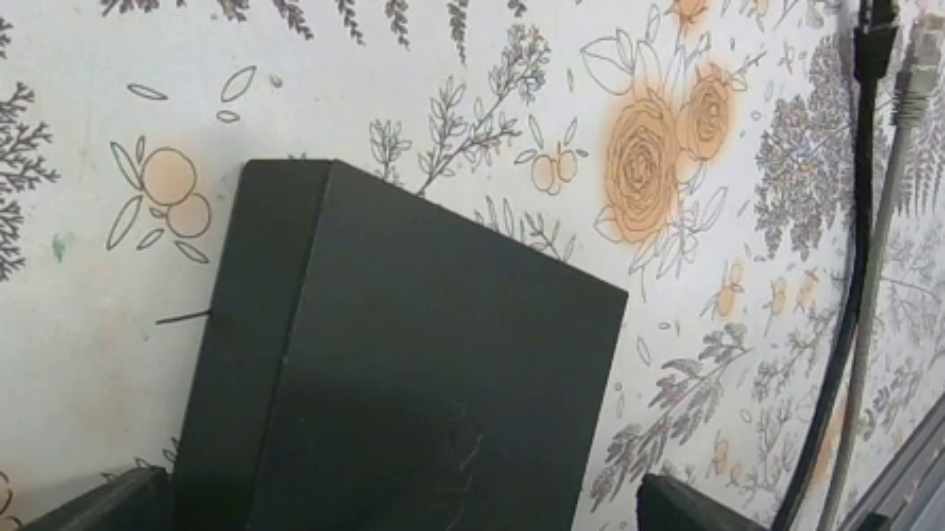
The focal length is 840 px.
The Euclidean distance from the gripper fingertips to the small stiff plug at (875,37) is 0.302 m.
